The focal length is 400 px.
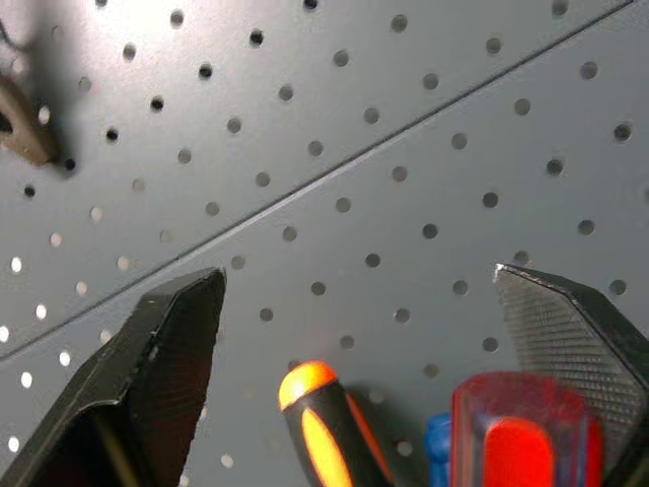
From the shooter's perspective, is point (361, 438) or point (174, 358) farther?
point (361, 438)

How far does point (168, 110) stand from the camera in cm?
20.2

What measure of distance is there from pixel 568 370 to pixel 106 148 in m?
0.22

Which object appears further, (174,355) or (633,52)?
(633,52)

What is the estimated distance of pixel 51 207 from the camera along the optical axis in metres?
0.22

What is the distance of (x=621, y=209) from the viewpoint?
16.8cm

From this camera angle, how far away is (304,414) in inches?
6.34

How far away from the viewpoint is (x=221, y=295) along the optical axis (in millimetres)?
99

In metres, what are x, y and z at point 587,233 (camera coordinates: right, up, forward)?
(0.114, 0.005, 0.171)

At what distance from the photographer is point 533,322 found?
0.09 m

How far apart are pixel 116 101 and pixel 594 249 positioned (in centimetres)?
24.1

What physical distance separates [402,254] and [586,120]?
0.317 ft

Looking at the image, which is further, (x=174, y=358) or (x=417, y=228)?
(x=417, y=228)

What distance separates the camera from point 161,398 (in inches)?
2.62

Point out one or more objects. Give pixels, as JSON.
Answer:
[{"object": "blue handle", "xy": [439, 446]}]

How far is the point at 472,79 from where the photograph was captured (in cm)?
17.5

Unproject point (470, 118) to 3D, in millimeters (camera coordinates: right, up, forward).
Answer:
(65, 57, 176)

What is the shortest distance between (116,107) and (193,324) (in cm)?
17.5
